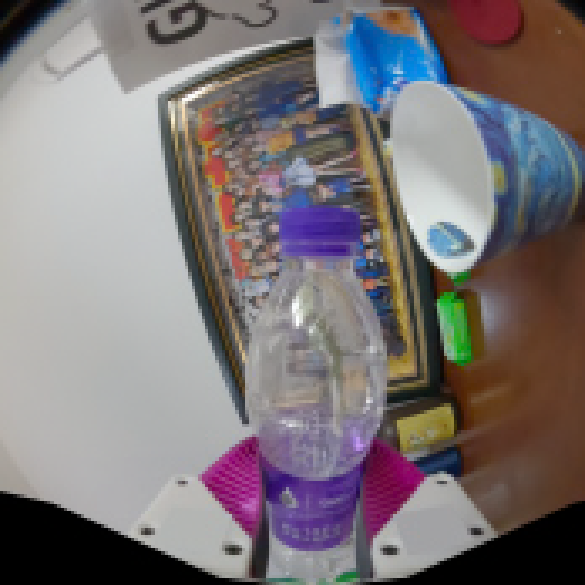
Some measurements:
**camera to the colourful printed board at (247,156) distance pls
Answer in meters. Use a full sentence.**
The photo places the colourful printed board at (247,156) at a depth of 0.399 m.

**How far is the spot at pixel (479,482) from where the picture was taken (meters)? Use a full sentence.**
The spot at pixel (479,482) lies at roughly 0.290 m from the camera.

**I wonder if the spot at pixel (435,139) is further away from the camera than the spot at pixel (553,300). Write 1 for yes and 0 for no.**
0

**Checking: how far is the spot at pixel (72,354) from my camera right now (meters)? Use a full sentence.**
From the lens, the spot at pixel (72,354) is about 0.517 m away.

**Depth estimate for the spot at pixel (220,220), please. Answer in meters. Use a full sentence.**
The camera sees the spot at pixel (220,220) at a depth of 0.432 m.

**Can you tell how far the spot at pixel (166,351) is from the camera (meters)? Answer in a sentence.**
The camera's distance to the spot at pixel (166,351) comes out to 0.512 m.

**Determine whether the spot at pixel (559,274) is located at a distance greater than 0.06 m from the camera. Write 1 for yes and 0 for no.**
1

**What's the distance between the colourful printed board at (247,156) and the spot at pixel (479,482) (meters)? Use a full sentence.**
The straight-line distance between the colourful printed board at (247,156) and the spot at pixel (479,482) is 0.590 m.

